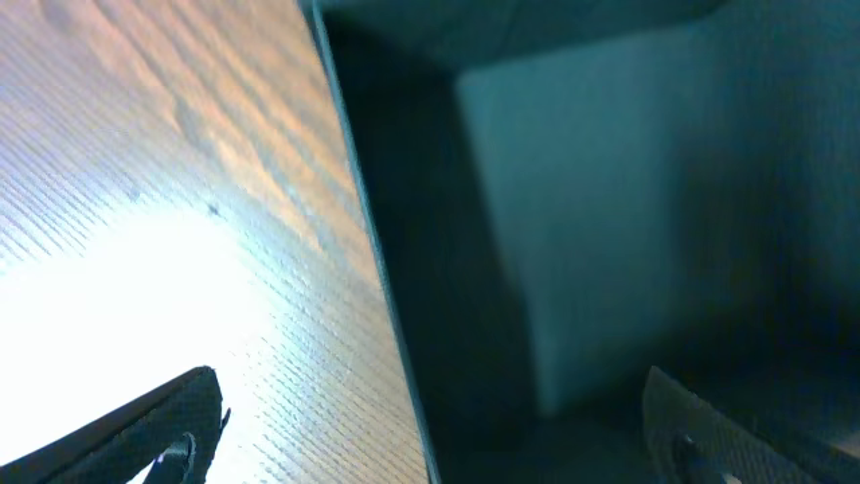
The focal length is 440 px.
What two moves in the plane perpendicular to the gripper's axis would put the TCP in line with the dark container at pixel <605, 143>, in centimeters?
Jog 8.9 cm to the right and 2.5 cm up.
How far away from the viewer does the dark container at pixel <605, 143> sit, in centimeters?
Approximately 21.8 cm.
